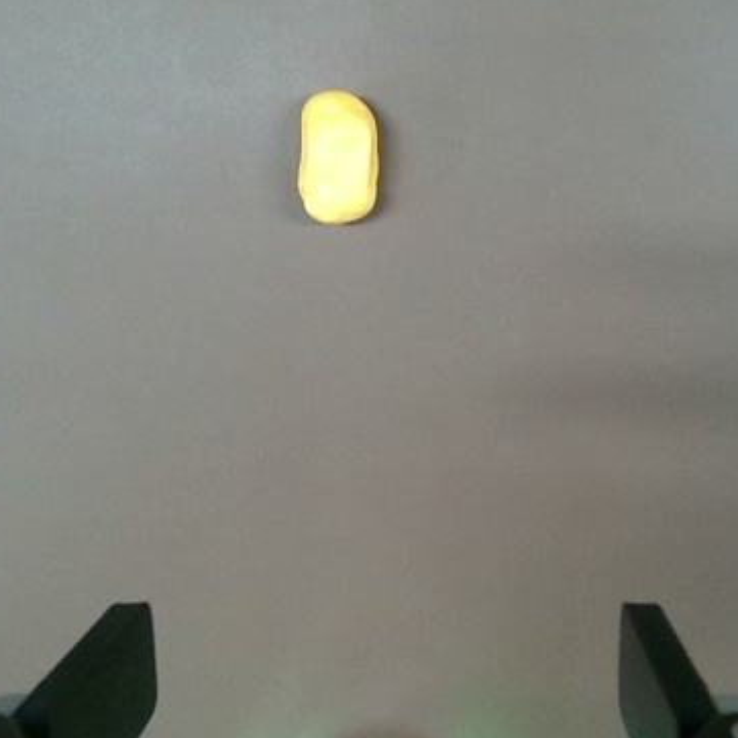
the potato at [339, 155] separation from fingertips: 43.1 centimetres
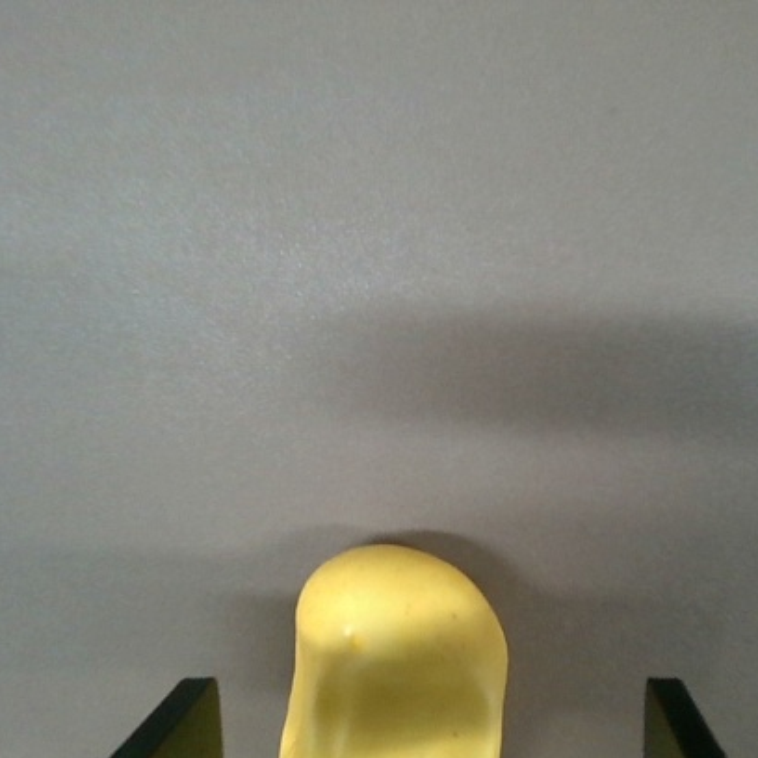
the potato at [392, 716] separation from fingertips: 1.4 centimetres
